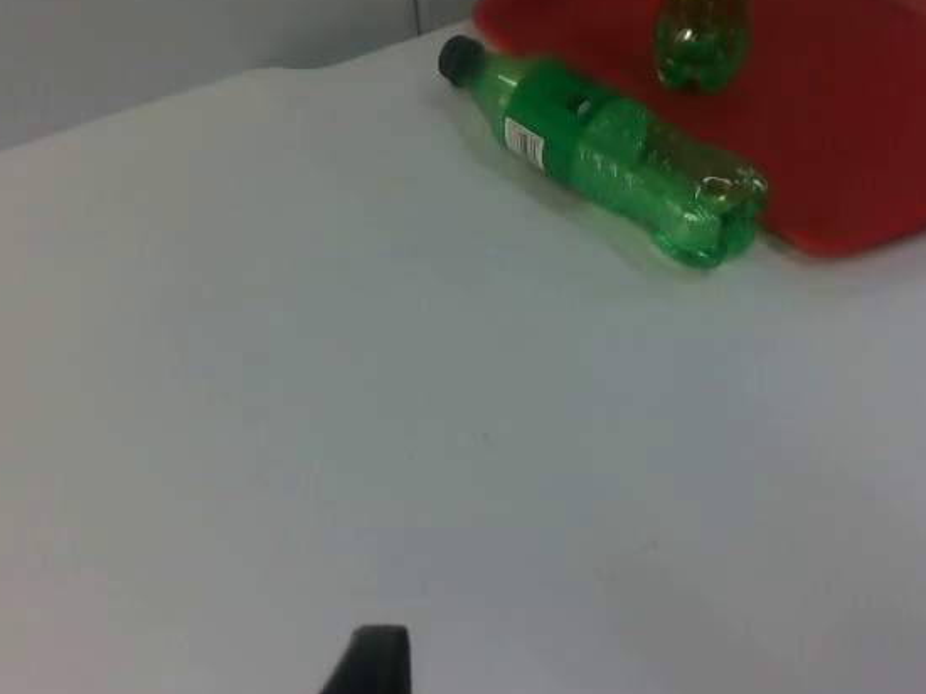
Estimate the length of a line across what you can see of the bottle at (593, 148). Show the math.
True size ≈ 5.6 cm
Endpoints: (570, 185), (627, 98)
Size in the image = sqrt((627 - 570)^2 + (185 - 98)^2) = 104 px
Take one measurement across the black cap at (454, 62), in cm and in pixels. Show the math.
True size ≈ 2.9 cm
Endpoints: (445, 77), (471, 40)
Size in the image = sqrt((471 - 445)^2 + (77 - 40)^2) = 45 px
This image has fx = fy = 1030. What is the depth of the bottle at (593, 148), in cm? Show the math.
Depth = focal length * true size / size in the image = 1030 * 5.6 / 104 = 55.5 cm
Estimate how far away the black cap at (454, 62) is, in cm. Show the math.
Depth = focal length * true size / size in the image = 1030 * 2.9 / 45 = 66.4 cm
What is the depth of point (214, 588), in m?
0.460
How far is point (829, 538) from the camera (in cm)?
45.3
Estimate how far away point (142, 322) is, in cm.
57.9
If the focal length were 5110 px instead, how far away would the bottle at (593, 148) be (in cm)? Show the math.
Depth = focal length * true size / size in the image = 5110 * 5.6 / 104 = 275.2 cm
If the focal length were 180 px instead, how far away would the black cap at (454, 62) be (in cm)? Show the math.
Depth = focal length * true size / size in the image = 180 * 2.9 / 45 = 11.6 cm
